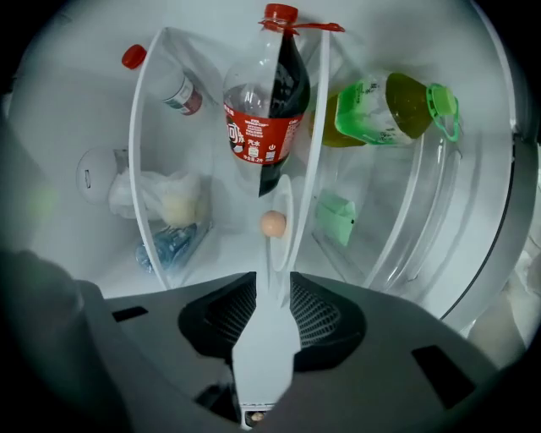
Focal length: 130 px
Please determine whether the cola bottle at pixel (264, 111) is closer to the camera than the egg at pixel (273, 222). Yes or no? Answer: Yes
